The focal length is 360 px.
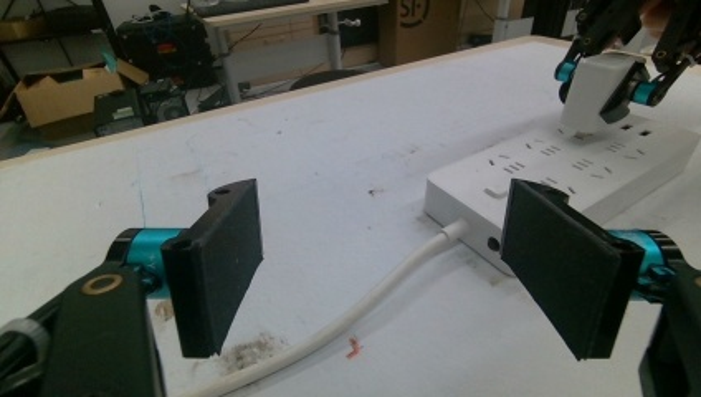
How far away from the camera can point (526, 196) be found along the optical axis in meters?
0.101

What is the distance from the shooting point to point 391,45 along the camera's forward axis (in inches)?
104.34

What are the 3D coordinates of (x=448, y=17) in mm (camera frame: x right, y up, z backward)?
(721, 1333, -2629)

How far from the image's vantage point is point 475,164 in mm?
264

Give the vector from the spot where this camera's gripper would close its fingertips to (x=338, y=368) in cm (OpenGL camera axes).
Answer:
(-1.6, -7.7, -6.5)

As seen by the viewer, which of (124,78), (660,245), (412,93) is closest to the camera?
(660,245)

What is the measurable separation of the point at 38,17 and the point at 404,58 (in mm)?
2411

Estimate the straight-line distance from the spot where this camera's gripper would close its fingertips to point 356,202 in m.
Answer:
0.173

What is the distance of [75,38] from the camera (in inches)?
95.30

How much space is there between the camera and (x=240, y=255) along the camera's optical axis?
0.091 m

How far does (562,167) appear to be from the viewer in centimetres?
25.5

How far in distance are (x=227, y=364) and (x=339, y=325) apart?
6.1cm

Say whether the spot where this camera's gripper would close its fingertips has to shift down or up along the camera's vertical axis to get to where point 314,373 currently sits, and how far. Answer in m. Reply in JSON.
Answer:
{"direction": "down", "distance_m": 0.079}

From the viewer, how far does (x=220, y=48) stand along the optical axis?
169.0 centimetres

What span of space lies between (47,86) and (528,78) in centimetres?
241.6

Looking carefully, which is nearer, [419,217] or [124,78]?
[419,217]

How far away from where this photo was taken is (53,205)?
311 millimetres

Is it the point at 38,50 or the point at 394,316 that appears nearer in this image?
the point at 394,316

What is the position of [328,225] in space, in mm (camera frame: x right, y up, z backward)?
(-17, -20, -266)

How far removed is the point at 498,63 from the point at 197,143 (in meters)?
0.448

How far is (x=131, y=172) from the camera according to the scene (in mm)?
348

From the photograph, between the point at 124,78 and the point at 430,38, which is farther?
the point at 430,38

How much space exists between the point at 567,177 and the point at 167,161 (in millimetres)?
355

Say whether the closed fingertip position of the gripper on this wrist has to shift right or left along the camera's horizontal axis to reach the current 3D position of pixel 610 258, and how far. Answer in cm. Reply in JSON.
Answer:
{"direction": "right", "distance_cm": 4.1}

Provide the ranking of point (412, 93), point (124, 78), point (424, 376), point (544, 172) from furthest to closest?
point (124, 78) > point (412, 93) > point (544, 172) > point (424, 376)

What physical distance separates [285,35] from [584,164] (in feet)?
7.927

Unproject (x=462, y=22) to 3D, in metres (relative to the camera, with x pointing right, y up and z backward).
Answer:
(0.857, 1.359, -2.755)
